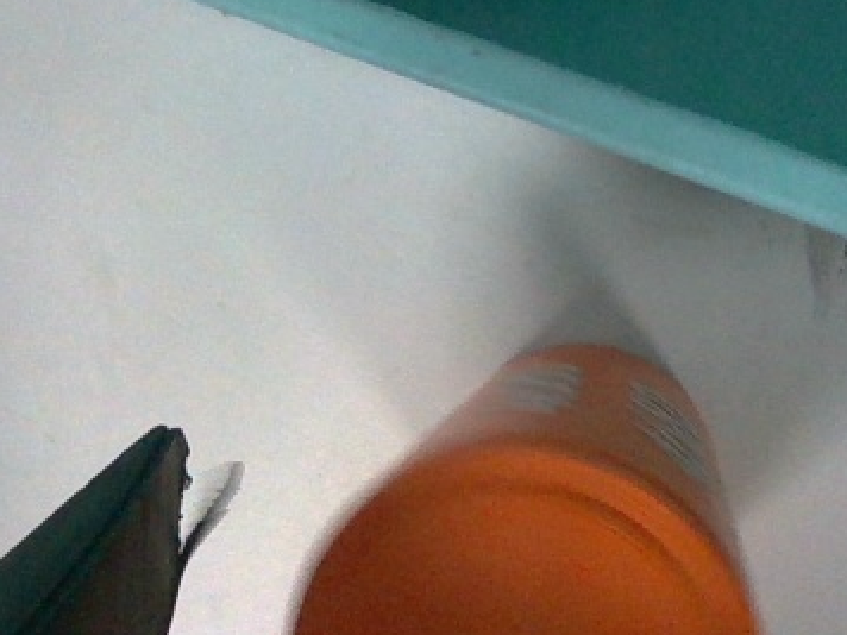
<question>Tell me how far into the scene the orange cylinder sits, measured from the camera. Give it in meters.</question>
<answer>0.088</answer>
